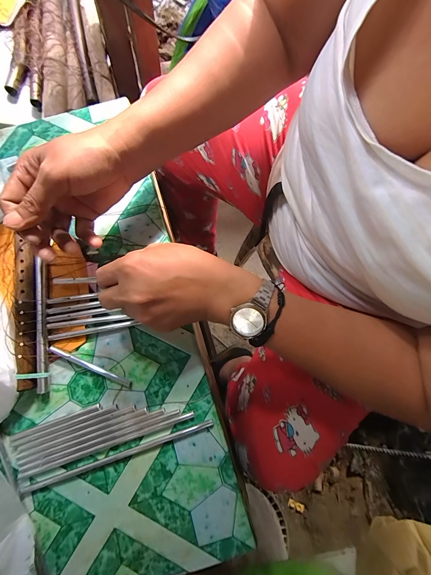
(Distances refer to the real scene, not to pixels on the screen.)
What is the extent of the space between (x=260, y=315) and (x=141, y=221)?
0.619 ft

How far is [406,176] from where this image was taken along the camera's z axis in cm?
17.3

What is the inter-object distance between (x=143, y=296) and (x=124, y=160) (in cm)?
12.7

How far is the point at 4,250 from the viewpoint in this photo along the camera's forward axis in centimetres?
31.0

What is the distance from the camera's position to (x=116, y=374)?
0.959 feet

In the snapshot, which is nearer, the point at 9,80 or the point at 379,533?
the point at 379,533

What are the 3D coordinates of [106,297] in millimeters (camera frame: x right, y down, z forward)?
(-98, 9, 241)

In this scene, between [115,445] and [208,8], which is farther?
[208,8]

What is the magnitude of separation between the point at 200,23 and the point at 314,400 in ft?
2.78

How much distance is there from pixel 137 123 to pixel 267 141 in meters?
0.23

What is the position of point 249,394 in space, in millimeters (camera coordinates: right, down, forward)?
(47, 150, 371)

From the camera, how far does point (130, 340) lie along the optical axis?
11.78 inches

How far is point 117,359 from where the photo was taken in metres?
0.30

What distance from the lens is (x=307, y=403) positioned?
0.32 metres

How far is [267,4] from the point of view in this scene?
0.816 feet

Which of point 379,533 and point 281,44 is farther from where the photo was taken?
point 379,533

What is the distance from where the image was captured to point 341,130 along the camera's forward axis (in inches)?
7.81

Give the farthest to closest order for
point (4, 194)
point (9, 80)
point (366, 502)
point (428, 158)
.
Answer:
point (366, 502), point (9, 80), point (4, 194), point (428, 158)

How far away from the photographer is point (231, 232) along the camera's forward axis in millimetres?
940

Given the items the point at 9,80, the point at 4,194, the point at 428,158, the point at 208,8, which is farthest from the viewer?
the point at 208,8

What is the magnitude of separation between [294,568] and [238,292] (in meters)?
0.41

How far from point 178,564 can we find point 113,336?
0.23m

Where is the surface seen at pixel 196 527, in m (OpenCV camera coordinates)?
(-0.019, 0.241, 0.266)
